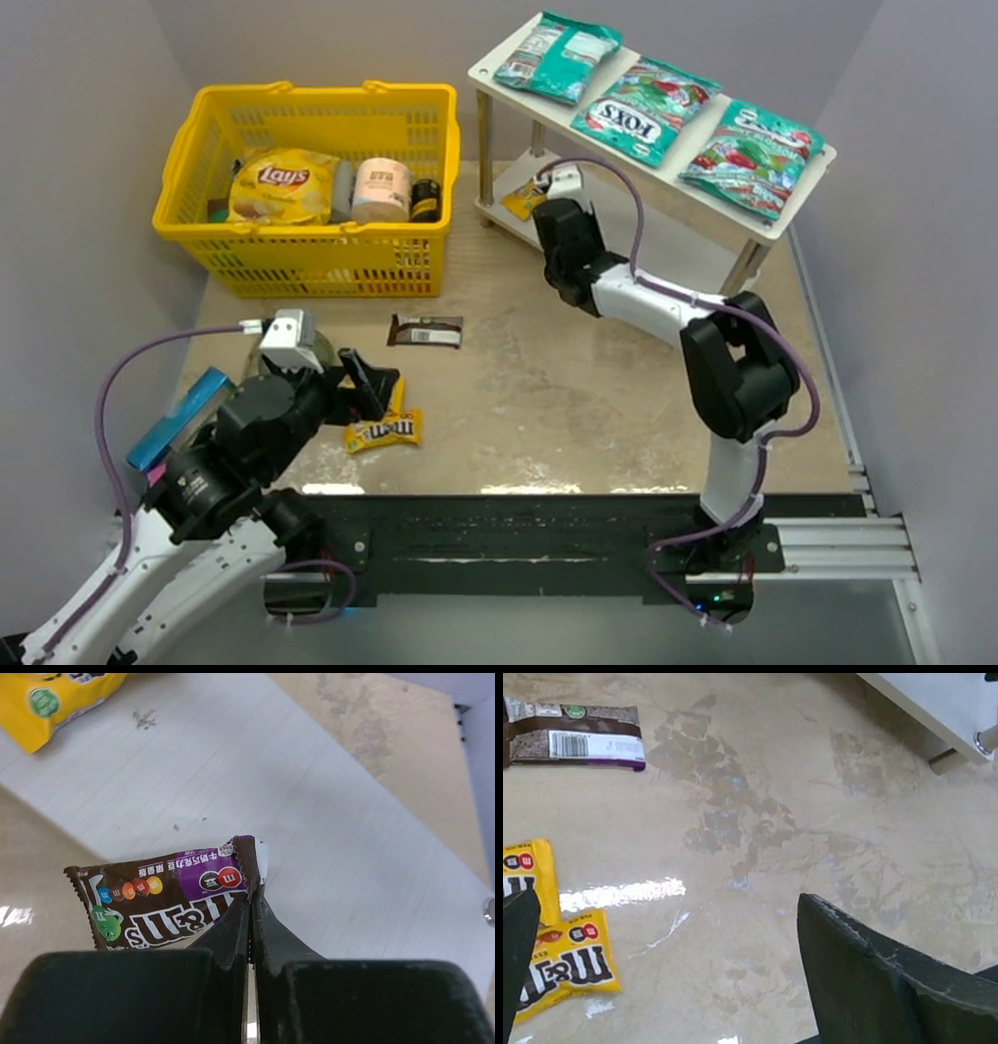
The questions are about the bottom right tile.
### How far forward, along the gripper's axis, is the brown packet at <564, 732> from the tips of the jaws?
22.6 centimeters

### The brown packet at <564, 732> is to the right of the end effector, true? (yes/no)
No

